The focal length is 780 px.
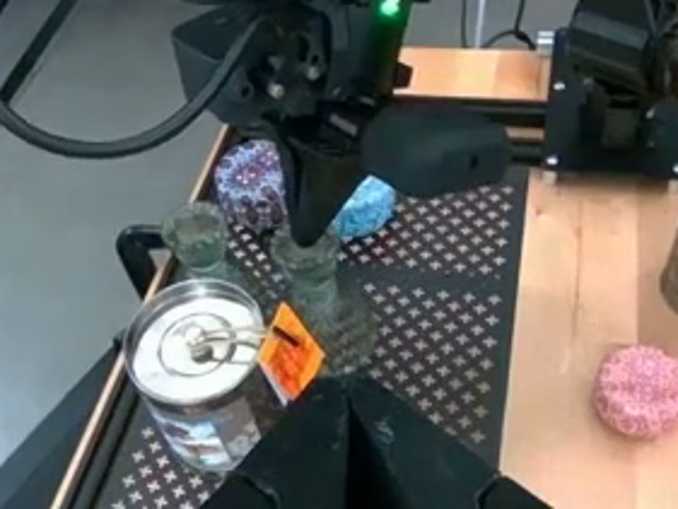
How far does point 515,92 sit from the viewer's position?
32.70 inches

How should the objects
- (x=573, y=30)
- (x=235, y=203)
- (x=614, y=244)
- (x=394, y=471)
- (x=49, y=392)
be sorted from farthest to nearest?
(x=49, y=392), (x=614, y=244), (x=573, y=30), (x=235, y=203), (x=394, y=471)

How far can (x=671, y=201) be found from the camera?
0.721 m

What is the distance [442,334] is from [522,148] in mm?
330

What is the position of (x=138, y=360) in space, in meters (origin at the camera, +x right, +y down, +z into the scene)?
(-0.104, 0.055, 0.396)

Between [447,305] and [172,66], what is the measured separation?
6.754ft

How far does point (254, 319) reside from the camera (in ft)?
1.308

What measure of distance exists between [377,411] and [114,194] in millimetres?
2040

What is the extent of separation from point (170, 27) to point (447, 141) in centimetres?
238.0

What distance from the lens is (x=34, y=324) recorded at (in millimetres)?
1761

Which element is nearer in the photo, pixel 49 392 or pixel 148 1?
pixel 49 392

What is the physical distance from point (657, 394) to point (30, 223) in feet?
5.803

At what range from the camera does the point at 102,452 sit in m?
0.595

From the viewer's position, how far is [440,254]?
20.99 inches

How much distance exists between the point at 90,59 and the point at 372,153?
2.347m

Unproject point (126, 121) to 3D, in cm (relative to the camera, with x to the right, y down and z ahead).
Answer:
(-61.8, -38.4, 222.6)

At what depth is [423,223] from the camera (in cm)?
55.3

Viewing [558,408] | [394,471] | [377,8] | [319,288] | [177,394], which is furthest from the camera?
[558,408]

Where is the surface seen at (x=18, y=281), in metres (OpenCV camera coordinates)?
(-0.793, 0.065, 1.858)

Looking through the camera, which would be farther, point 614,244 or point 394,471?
point 614,244

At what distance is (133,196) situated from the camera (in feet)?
6.623

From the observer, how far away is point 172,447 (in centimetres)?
45.8

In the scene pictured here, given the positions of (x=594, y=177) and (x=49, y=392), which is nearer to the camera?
(x=594, y=177)
